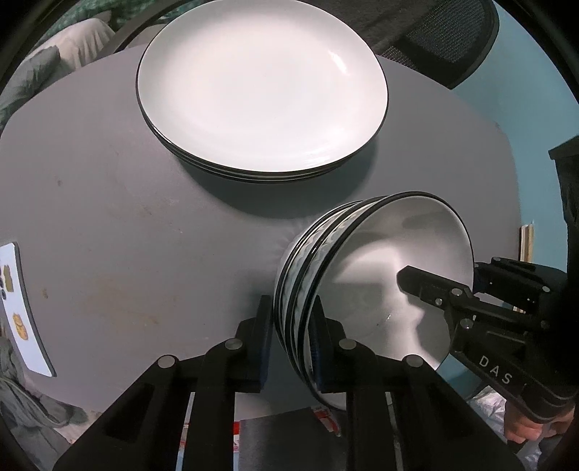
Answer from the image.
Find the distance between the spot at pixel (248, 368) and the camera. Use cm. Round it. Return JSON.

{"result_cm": 7}

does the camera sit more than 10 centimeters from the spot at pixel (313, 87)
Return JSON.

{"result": true}

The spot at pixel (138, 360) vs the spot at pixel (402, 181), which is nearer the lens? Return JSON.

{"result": "spot at pixel (138, 360)"}

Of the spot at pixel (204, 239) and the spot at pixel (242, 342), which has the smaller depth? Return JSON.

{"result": "spot at pixel (242, 342)"}

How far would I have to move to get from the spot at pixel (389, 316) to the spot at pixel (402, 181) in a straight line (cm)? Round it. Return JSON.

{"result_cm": 12}

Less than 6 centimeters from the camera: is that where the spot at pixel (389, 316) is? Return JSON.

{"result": false}

